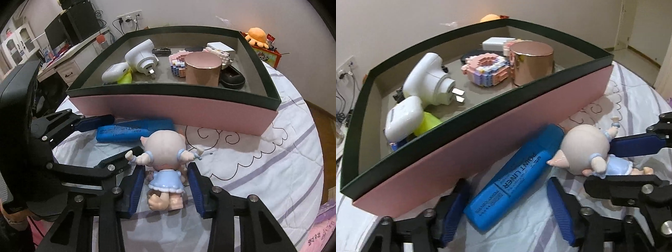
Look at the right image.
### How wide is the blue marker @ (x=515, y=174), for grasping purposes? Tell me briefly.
Something like 1.0 inches.

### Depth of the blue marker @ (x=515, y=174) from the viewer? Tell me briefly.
Close to 4.3 inches.

